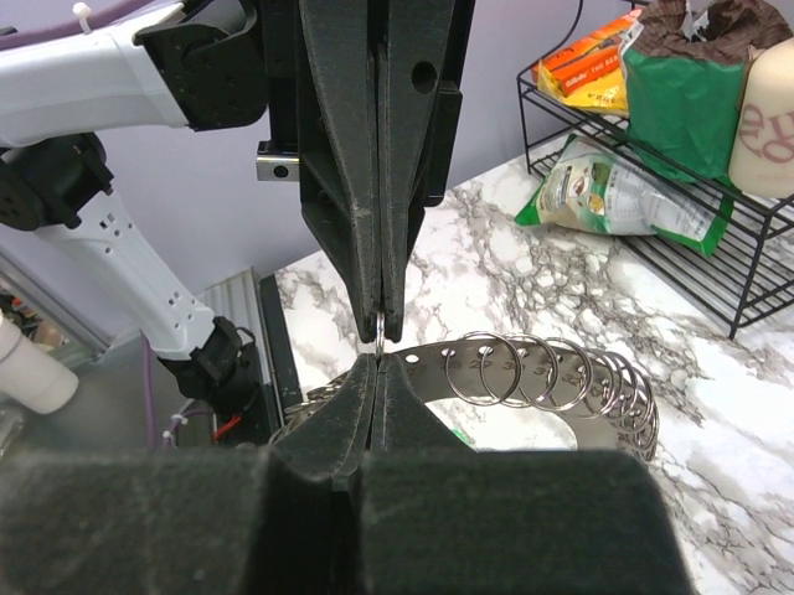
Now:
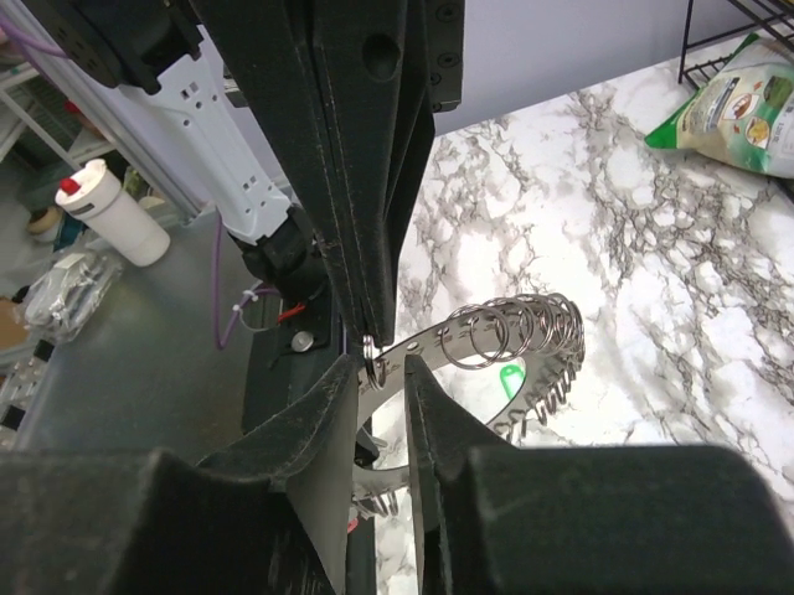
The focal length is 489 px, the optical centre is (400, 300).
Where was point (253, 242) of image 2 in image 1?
[187, 356]
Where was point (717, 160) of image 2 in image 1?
[573, 228]
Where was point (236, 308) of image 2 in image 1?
[166, 434]
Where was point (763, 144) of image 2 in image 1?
[602, 212]
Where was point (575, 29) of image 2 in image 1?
hidden
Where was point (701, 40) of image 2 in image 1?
[537, 140]
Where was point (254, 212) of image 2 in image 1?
[183, 326]
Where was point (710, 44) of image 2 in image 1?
[544, 143]
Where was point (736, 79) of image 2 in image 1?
[570, 167]
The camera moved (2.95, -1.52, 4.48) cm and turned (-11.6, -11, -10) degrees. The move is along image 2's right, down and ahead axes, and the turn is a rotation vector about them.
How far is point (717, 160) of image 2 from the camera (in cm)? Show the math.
In image 1: (573, 228)
Lens distortion: small
With the camera's turn undone = (573, 228) rotated by (11.6, 11, 10) degrees = (721, 156)
Shift in x = 721 - 717 = 4 px, too small to triangulate
Estimated depth ≈ 56.9 cm
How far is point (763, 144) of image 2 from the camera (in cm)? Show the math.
In image 1: (602, 212)
Lens distortion: small
With the camera's turn undone = (602, 212) rotated by (11.6, 11, 10) degrees = (763, 141)
Shift in y = 141 - 144 = -3 px, too small to triangulate
Estimated depth ≈ 48.9 cm
